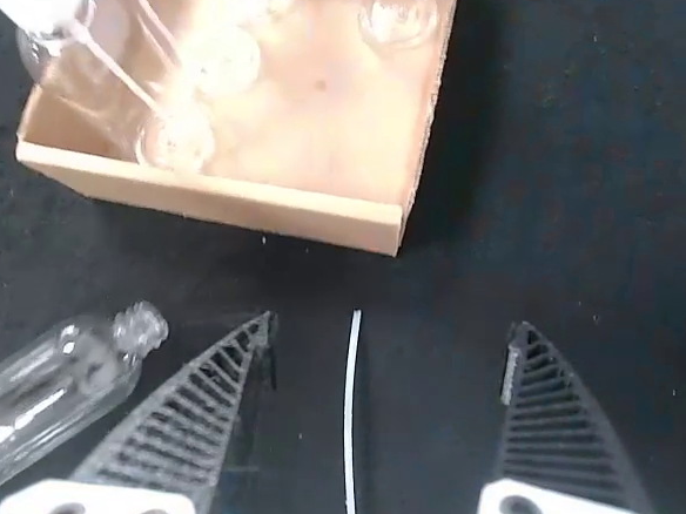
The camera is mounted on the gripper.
From the spot at pixel (363, 2), how far is the spray top tube located at (349, 428) (millimeters)? Leave out the unit. 197
What's the camera depth reading for the spray top tube located at (349, 428) (millimeters)? Leave out the unit. 218
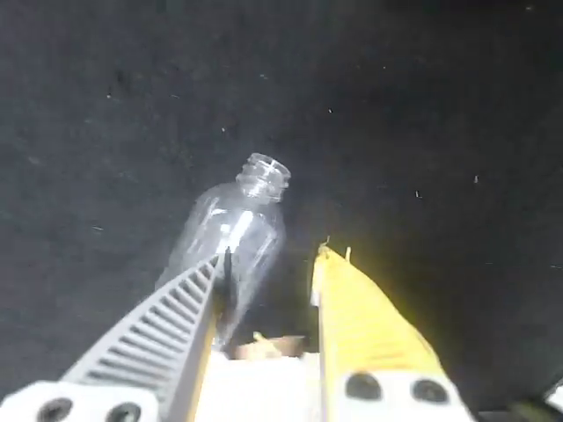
From the spot at pixel (486, 100), how far is the spot at pixel (326, 102) (millimeters)? Leave out the unit. 72
What's the camera depth reading for the spot at pixel (486, 100) (millimeters)? Leave out the unit. 182
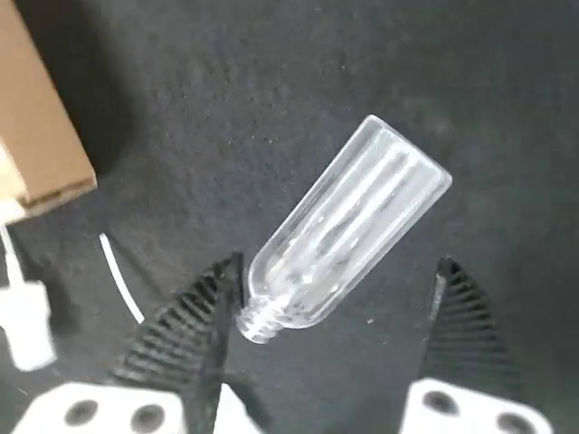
From the uncapped bottle located at (349, 235), how far is the spot at pixel (415, 212) (millimeters)? Leave out the unit. 32
What's the camera depth reading for the uncapped bottle located at (349, 235) (millimeters)? Leave out the unit. 196
